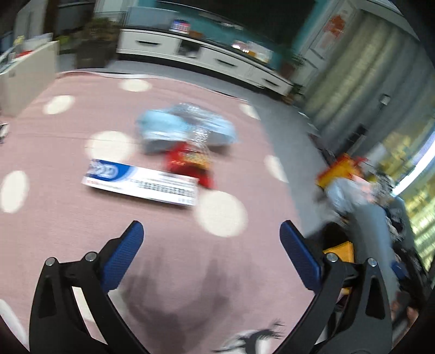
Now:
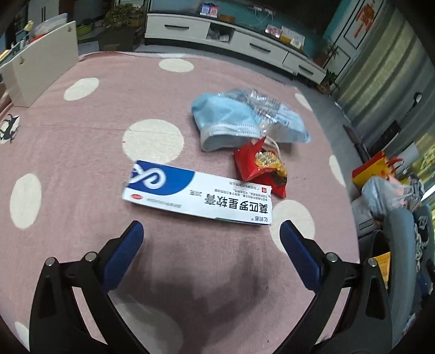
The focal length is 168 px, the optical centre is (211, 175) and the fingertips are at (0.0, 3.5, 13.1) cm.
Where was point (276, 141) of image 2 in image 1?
[206, 144]
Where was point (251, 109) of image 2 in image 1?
[183, 120]
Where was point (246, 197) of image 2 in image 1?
[174, 184]
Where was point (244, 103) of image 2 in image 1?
[178, 115]
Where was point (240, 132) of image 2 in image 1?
[171, 138]
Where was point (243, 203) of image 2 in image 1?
[171, 189]
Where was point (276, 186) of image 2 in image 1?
[203, 178]
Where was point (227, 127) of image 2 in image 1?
[160, 134]
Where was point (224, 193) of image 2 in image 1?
[157, 181]
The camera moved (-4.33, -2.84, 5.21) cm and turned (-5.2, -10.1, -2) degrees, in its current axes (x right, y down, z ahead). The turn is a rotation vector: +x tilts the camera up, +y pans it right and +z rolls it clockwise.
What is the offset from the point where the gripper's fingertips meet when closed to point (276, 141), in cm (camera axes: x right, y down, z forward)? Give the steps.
Same point in image 1: (206, 144)
Lens distortion: too large to triangulate
Depth by eye: about 19.8 cm
Right of the camera: about 8.2 cm
Down from the camera: about -4.3 cm
Offset = (right, down, depth) - fingertips = (8.2, -4.3, 19.8) - (0.0, 3.5, 13.1) = (8.2, -7.8, 6.7) cm
Between the fingers? no
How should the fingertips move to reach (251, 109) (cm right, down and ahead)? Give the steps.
Same point in image 1: (183, 120)
Lens distortion: too large to triangulate
Depth by eye: about 18.2 cm
Right of the camera: about 4.7 cm
Down from the camera: about -7.8 cm
Offset = (right, down, depth) - fingertips = (4.7, -7.8, 18.2) - (0.0, 3.5, 13.1) = (4.7, -11.3, 5.1) cm
Between the fingers? no
